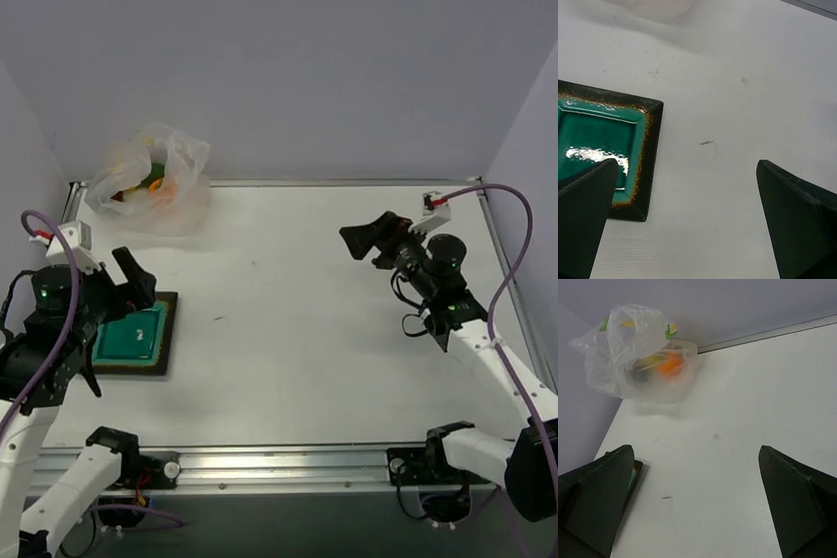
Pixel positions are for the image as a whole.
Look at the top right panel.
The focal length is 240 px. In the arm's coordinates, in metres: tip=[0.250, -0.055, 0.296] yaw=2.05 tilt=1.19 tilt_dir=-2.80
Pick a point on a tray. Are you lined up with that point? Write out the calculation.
Tray: pixel (594, 138)
Spot straight below the gripper: (640, 189)
Offset right in the image ≈ -0.079 m
Offset up in the image ≈ 0.080 m
Image right, in the arm's axes = (cos(yaw), sin(yaw)) = (cos(2.05), sin(2.05)) = (-0.461, 0.887)
Image up, in the arm's axes = (-sin(yaw), cos(yaw)) = (-0.887, -0.461)
Move = offset right × image right + offset up × image up = -0.079 × (-0.461, 0.887) + 0.080 × (-0.887, -0.461) = (-0.035, -0.107) m
New position = tip + move = (0.250, -0.055) + (-0.035, -0.107) = (0.215, -0.162) m
Distance to move = √((-0.035)² + (-0.107)²) = 0.113 m
Lined up (within 0.02 m)? 0.113 ≥ 0.02, so no
